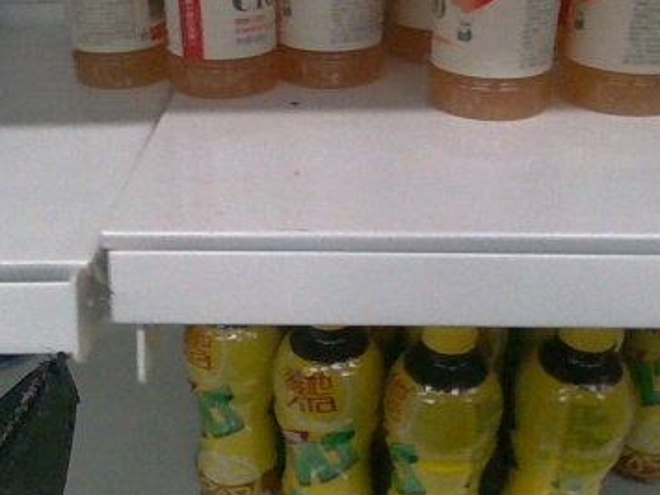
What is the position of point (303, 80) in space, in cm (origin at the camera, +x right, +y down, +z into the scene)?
(-1.6, -9.6, 42.9)

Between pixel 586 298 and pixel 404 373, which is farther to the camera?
pixel 404 373

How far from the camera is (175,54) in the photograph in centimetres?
41.1

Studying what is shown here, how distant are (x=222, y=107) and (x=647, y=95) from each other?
22.2cm

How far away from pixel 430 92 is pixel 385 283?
0.15 m

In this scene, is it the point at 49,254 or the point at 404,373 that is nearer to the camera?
the point at 49,254

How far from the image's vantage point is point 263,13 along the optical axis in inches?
15.73

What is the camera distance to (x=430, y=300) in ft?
0.97

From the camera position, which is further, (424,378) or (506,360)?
(506,360)

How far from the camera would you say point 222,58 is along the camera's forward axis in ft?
1.31

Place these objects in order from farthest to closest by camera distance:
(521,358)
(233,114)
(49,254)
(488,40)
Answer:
1. (521,358)
2. (233,114)
3. (488,40)
4. (49,254)

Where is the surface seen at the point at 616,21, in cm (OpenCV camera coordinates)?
(14.1, -11.2, 36.8)

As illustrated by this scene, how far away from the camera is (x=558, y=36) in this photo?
407mm

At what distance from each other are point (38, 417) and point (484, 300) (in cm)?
22.8

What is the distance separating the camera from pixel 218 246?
0.29 m

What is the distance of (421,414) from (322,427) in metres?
0.06

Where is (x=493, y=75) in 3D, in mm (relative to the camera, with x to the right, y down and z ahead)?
(80, -85, 370)

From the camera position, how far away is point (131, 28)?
0.43 m

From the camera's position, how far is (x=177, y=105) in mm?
407

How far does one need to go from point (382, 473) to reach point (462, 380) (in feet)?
0.41

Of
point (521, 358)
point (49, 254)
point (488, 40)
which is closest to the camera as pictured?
point (49, 254)

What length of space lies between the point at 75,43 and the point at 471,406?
31.4cm

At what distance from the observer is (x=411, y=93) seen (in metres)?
0.42
